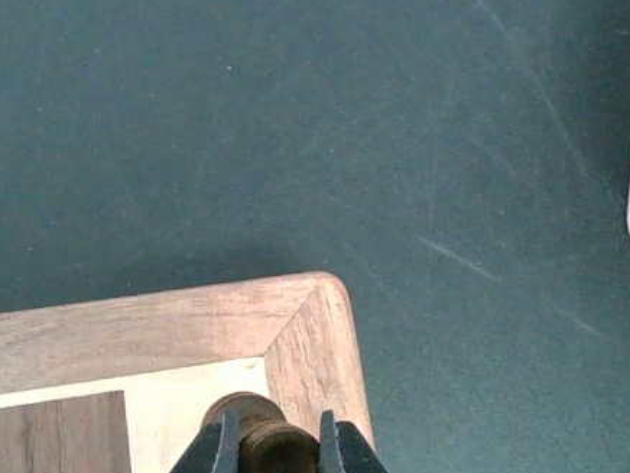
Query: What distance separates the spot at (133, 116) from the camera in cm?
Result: 16.8 cm
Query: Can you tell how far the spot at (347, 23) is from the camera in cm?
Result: 18.6 cm
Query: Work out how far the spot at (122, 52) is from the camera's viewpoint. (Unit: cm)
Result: 17.3 cm
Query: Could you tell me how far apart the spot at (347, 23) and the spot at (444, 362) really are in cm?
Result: 11.0 cm
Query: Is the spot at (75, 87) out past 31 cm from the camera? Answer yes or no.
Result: no
